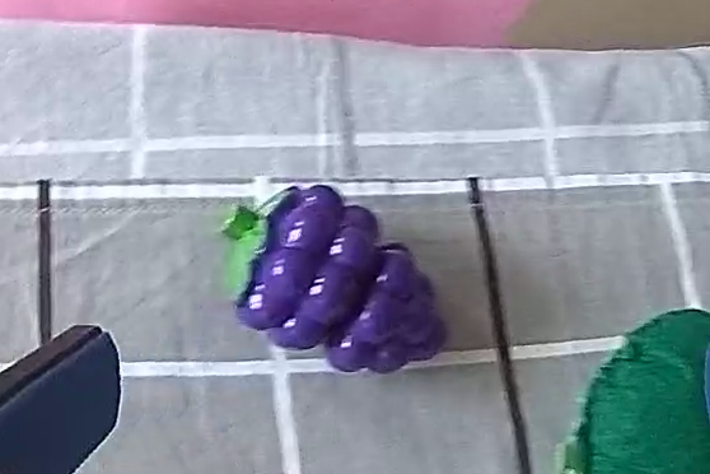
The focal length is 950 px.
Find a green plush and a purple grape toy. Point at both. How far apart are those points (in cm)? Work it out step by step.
Green plush: at (649, 470), depth ≈ 21.9 cm
Purple grape toy: at (317, 280), depth ≈ 24.0 cm
Offset in the image plane ≈ 9.5 cm
Depth offset = 24.0 − 21.9 = 2.1 cm
Total distance = √(offset in the image plane² + depth offset²) = √(9.5² + 2.1²) = 9.7 cm
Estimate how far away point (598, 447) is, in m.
0.223
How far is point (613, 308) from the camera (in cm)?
27.3
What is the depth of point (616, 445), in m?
0.222
